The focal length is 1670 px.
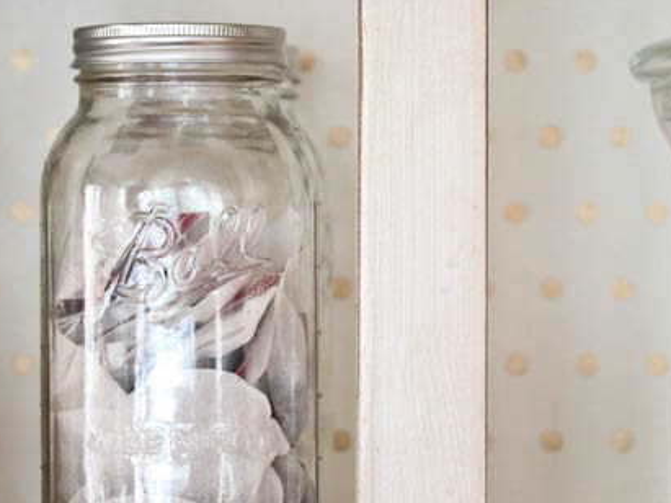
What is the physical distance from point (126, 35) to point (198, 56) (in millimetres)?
36

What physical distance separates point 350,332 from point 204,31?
0.72 feet

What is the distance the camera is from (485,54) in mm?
708

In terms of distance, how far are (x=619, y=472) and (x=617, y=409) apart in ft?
0.12

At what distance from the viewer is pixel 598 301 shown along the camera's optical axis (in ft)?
3.04

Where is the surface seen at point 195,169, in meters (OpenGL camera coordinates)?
(-0.07, 0.04, -0.79)

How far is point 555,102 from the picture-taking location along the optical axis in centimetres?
93

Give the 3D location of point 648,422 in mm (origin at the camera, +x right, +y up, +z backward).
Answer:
(174, -95, -929)

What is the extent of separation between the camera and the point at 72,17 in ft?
3.07

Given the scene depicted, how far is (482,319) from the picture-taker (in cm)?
71

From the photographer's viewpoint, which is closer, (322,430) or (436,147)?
(436,147)

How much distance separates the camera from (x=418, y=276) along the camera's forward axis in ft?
2.33

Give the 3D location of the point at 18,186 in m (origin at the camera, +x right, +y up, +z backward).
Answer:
(-0.18, 0.04, -0.94)

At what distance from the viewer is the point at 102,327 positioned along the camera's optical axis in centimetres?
77

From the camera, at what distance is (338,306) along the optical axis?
0.93 m

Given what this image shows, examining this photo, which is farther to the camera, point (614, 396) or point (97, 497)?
point (614, 396)

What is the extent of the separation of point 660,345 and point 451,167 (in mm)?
270

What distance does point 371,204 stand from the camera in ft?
2.33

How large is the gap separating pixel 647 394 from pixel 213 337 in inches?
11.4

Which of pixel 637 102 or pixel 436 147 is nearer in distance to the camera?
pixel 436 147

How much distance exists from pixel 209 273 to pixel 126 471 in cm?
10
